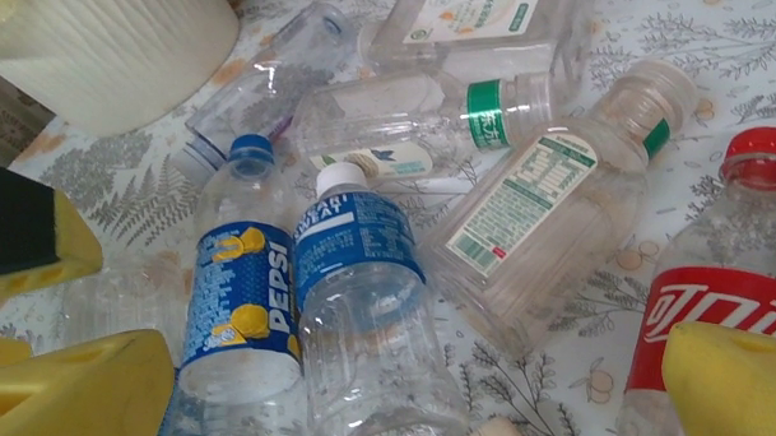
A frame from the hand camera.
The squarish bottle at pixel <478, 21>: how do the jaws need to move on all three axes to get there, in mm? right by 45 mm, up by 17 mm and forward by 263 mm
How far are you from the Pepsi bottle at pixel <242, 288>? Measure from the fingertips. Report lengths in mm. about 179 mm
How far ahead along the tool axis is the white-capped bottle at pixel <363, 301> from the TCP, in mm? about 100 mm
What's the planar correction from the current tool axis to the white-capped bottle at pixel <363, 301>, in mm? left by 21 mm and down by 74 mm
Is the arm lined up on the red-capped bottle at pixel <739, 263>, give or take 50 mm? no
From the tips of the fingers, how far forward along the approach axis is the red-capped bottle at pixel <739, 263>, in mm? about 64 mm
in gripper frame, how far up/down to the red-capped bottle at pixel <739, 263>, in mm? down by 29 mm
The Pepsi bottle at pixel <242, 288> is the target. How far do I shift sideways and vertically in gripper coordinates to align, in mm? left by 85 mm and down by 91 mm
